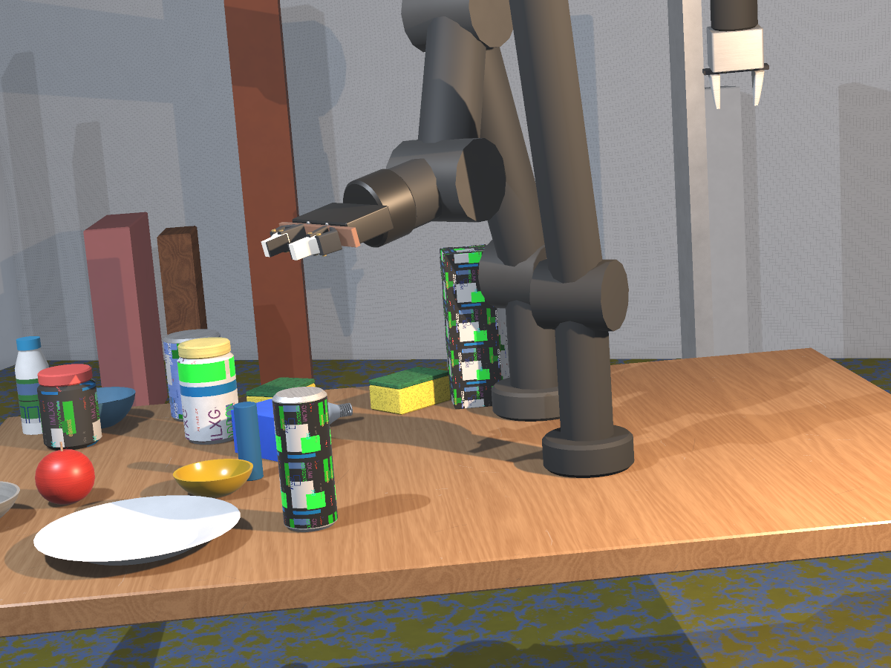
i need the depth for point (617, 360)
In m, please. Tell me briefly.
By my estimate, point (617, 360) is 5.05 metres from the camera.
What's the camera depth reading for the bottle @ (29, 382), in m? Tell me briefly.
The bottle @ (29, 382) lies at roughly 1.86 metres from the camera.
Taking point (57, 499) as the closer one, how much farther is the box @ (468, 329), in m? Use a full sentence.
Taking point (57, 499) as the reference, the box @ (468, 329) is farther away by 0.30 metres.
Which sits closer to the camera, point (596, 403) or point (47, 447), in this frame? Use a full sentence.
Between point (47, 447) and point (596, 403), the nearer to the camera turns out to be point (596, 403).
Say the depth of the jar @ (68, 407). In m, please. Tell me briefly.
The jar @ (68, 407) appears at a camera distance of 1.77 metres.
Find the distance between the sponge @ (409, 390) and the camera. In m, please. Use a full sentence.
From where the picture was taken, the sponge @ (409, 390) is about 1.85 metres away.
